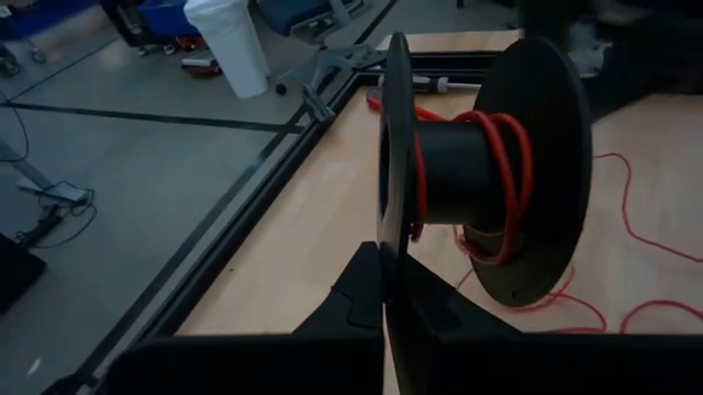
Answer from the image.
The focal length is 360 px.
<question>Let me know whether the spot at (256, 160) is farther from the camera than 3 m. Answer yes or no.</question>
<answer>no</answer>
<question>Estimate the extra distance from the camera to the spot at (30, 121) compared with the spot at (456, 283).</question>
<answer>The spot at (30, 121) is farther by 2.74 m.</answer>
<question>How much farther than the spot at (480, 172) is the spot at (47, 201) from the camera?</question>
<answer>My estimate is 1.99 m.</answer>
